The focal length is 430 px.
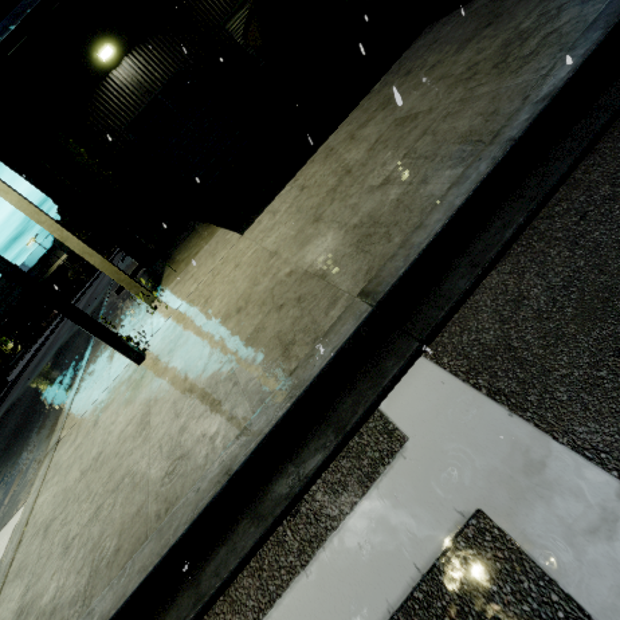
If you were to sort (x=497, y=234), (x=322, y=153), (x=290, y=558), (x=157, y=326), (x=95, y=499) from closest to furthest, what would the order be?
(x=290, y=558), (x=497, y=234), (x=95, y=499), (x=322, y=153), (x=157, y=326)

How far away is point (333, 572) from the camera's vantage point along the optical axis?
7.85ft

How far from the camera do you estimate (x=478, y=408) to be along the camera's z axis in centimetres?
236

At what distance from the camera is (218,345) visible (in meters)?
5.12

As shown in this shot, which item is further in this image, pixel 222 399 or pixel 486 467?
pixel 222 399

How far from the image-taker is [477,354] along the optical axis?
2.59m

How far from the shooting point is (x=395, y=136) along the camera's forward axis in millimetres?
5334

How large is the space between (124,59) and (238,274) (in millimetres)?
11710

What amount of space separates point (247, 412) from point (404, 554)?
1.76m

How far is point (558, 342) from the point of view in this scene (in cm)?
225

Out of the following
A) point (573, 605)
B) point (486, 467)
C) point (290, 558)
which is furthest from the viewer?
point (290, 558)

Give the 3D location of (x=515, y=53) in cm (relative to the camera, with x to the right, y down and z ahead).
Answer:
(212, -266, 427)

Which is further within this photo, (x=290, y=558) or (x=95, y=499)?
(x=95, y=499)

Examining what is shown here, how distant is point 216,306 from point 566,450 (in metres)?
5.00

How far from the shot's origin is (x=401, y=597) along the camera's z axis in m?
2.05

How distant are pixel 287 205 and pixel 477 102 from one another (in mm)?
3484

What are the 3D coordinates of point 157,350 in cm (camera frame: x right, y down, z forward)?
(-248, 64, 703)

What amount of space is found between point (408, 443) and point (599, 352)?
1.10 meters

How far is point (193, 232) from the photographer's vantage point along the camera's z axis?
43.3 feet

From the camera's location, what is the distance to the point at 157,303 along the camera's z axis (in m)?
9.73

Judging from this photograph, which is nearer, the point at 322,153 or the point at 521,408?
the point at 521,408

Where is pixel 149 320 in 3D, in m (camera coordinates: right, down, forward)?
(-3.42, 0.18, 9.18)

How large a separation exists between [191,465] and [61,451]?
494 cm
